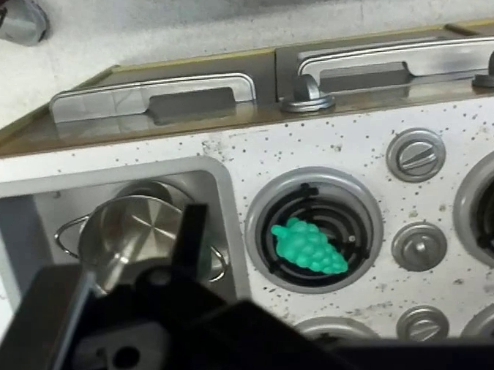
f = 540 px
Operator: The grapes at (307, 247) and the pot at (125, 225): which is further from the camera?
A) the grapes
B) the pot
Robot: B
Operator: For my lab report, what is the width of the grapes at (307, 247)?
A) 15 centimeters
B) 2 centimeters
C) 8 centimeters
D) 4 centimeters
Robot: D
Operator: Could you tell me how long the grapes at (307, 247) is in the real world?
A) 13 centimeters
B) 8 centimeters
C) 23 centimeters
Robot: B
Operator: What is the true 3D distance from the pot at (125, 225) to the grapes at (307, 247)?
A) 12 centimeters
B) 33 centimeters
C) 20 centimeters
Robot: C
